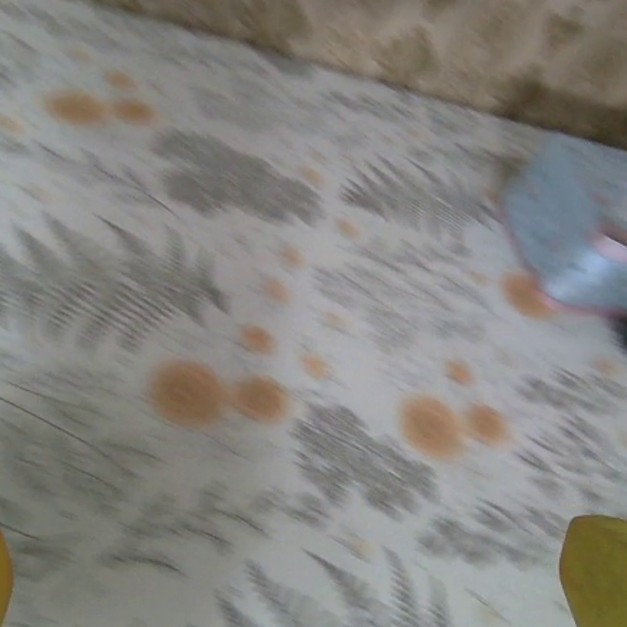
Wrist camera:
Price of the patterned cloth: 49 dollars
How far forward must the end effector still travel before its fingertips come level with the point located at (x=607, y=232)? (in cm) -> Roughly 31 cm
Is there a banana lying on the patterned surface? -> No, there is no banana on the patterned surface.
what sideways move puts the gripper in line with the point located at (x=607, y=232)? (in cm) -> Right 23 cm
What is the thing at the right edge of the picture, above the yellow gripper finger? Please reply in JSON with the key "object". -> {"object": "a blurry light blue item with pinkish edges"}
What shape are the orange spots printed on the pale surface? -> Round, like dots
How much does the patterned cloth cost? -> 49 dollars
